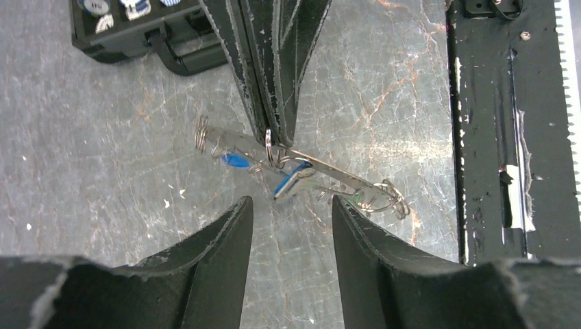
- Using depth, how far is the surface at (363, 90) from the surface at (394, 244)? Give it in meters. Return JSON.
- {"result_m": 0.307}
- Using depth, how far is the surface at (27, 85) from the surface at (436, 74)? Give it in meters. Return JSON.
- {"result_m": 0.577}
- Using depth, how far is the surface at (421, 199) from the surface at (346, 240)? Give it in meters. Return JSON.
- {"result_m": 0.263}
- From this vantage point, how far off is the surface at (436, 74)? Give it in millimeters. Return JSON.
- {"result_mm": 359}
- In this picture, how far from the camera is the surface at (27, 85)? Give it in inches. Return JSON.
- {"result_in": 17.3}
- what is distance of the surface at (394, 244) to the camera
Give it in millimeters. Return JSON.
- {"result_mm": 89}
